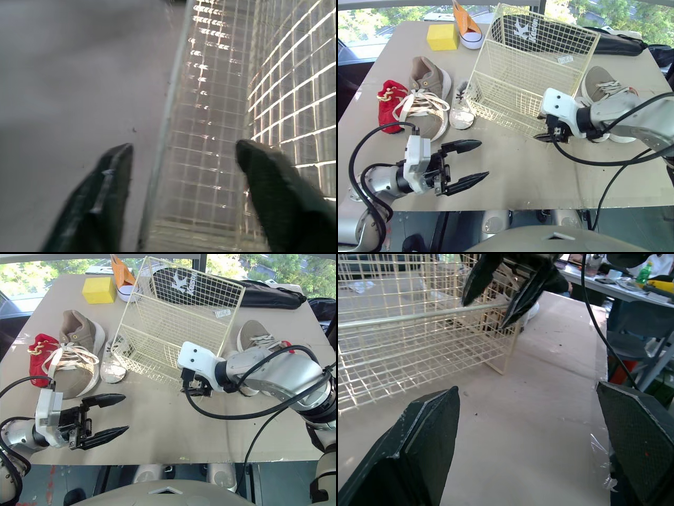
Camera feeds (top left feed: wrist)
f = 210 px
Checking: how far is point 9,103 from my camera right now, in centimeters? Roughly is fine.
19cm

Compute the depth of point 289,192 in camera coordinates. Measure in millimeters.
63mm

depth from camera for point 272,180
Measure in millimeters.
71mm

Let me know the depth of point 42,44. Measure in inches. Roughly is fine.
8in

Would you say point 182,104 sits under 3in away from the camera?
No

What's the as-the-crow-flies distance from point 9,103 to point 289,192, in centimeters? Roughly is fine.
23cm

